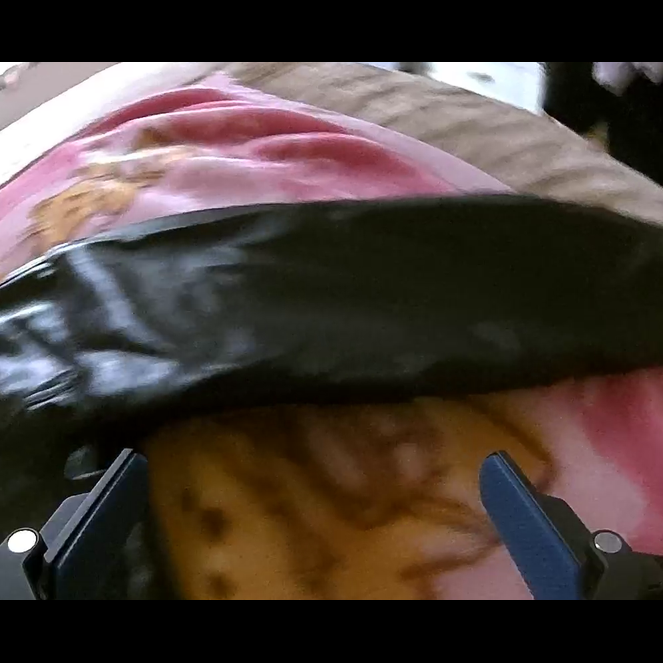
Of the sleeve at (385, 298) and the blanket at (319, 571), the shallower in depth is the blanket.
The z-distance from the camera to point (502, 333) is 6.5 inches.
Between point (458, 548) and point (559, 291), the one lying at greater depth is point (559, 291).
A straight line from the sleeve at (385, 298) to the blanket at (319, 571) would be 4.6 inches long.
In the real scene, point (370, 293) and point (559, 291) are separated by 3.7 inches, point to point.
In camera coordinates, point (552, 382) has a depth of 6.5 inches.
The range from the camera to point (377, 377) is 6.1 inches.
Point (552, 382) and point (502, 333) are 1.4 inches apart.
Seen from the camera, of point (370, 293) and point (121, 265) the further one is point (121, 265).
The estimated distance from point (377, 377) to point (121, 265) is 6.6 inches.
